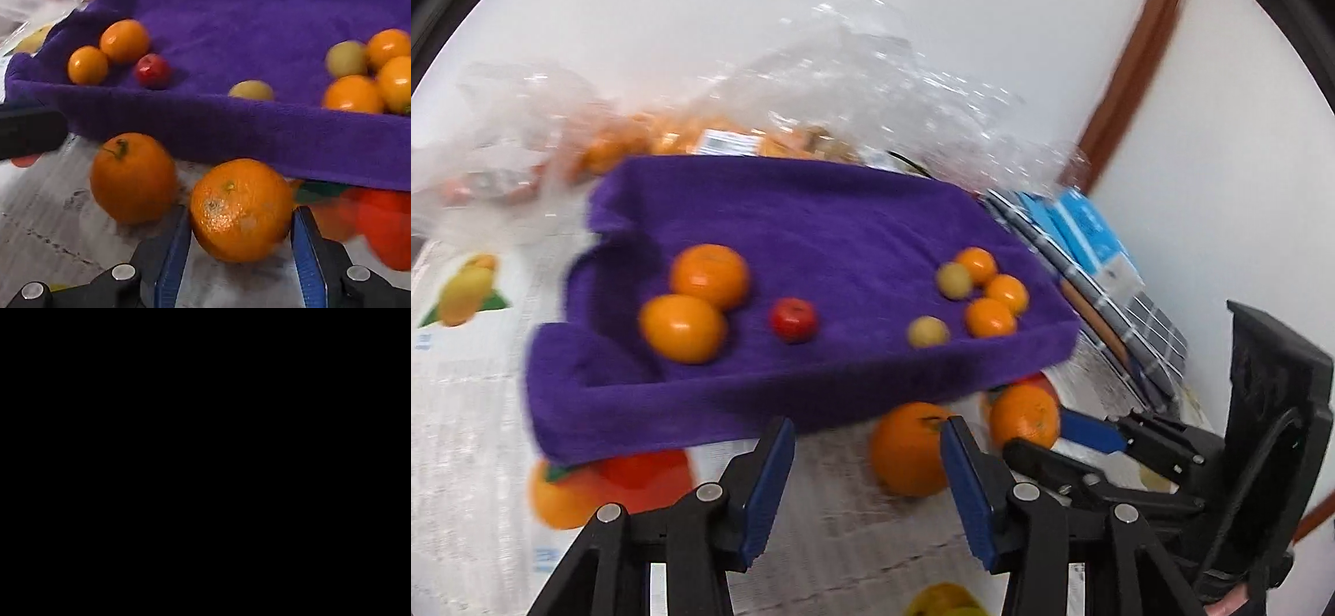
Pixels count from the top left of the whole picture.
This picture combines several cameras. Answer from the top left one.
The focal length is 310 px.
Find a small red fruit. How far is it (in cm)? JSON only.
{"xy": [152, 69], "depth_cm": 20.0}
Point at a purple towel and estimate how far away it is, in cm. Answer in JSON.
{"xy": [285, 15], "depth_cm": 26.1}
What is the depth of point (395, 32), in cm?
17.5
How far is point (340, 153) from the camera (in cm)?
13.5
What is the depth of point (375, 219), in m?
0.133
